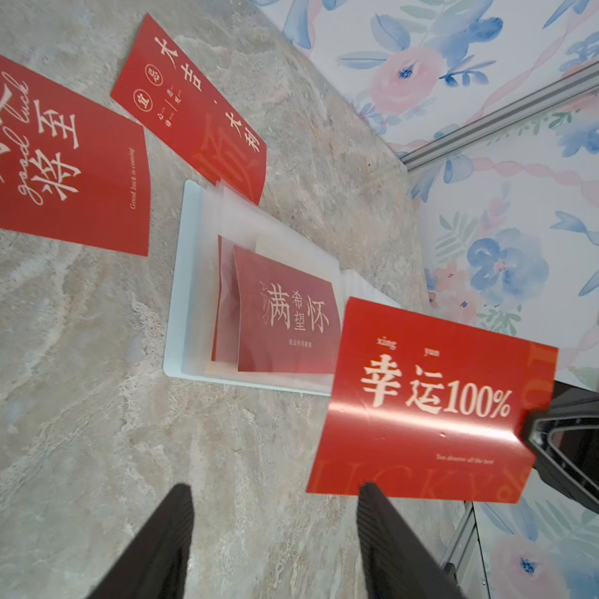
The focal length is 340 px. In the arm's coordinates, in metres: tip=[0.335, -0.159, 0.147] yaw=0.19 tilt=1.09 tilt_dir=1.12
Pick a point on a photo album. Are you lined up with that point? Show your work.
Photo album: pixel (179, 311)
Going straight down, the gripper lands at: (89, 462)
Offset right in the picture ≈ 0.045 m
Offset up in the picture ≈ 0.089 m
Picture right, in the arm's axes = (cos(yaw), sin(yaw)) = (cos(0.19), sin(0.19)) = (0.982, 0.189)
Picture up, in the arm's axes = (-sin(yaw), cos(yaw)) = (-0.189, 0.982)
Move = offset right · picture right + offset up · picture up = 0.045 · (0.982, 0.189) + 0.089 · (-0.189, 0.982) = (0.027, 0.096) m
Goal = tip + move = (0.335, -0.159) + (0.027, 0.096) = (0.362, -0.063) m
Length of the move = √(0.027² + 0.096²) = 0.100 m
Lined up (within 0.02 m)? 0.100 ≥ 0.02, so no
